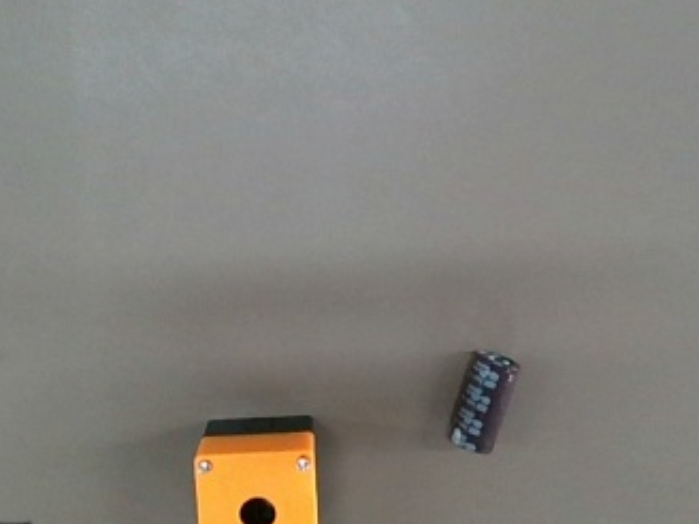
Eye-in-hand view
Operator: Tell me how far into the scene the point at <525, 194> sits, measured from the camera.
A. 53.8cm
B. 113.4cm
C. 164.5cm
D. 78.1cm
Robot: A
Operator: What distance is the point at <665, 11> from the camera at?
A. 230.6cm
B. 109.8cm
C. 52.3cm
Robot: C
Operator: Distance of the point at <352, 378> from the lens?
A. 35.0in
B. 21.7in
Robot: B
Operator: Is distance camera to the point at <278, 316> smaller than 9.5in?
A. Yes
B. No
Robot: B
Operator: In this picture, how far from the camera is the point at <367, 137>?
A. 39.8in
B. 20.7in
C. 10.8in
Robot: B
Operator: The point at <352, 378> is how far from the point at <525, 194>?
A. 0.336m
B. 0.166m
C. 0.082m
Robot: B
